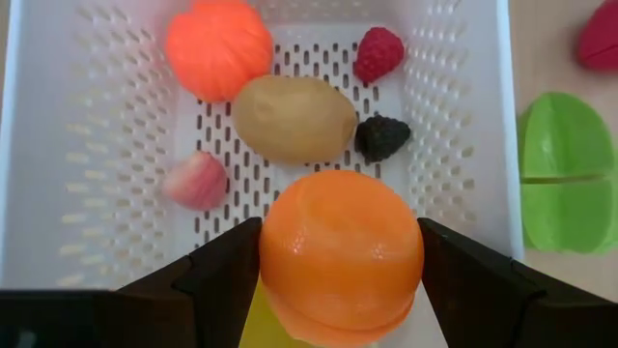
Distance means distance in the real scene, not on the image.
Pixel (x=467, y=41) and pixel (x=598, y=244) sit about 10.3 cm from each other.
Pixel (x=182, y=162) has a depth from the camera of 15.0 cm.
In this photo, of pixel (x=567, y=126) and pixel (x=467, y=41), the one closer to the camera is pixel (x=467, y=41).
